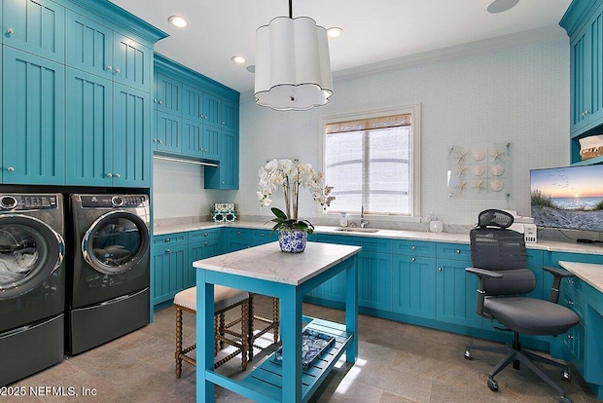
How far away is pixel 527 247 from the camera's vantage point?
260cm

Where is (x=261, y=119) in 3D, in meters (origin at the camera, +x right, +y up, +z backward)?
(-0.62, 1.27, -4.70)

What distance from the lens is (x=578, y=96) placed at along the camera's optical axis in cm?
278

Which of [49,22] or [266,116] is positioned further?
[266,116]

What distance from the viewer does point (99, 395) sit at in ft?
6.54

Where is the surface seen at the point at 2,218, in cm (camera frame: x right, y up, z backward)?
(-195, -11, -198)

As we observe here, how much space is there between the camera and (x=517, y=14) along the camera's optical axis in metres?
2.70

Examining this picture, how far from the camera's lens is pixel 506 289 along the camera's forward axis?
2391mm

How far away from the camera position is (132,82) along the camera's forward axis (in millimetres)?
2936

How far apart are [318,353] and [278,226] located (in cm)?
90

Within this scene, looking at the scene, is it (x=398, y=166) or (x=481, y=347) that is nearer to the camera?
(x=481, y=347)

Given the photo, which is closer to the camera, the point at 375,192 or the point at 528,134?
the point at 528,134

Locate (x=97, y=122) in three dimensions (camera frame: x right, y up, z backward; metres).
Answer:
(-1.77, 0.69, -2.65)

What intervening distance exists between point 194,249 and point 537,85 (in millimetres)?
4192

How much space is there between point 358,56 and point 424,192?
5.76 ft

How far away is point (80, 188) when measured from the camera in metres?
2.72

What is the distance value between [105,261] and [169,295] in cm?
109

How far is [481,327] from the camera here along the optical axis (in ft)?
9.23

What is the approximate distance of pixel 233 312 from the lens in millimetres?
3402

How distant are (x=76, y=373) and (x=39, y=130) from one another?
1.82m

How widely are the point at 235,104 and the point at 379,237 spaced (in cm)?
311

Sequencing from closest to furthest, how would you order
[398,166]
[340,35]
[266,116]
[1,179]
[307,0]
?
[1,179]
[307,0]
[340,35]
[398,166]
[266,116]

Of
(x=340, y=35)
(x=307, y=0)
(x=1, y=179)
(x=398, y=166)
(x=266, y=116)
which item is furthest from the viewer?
(x=266, y=116)
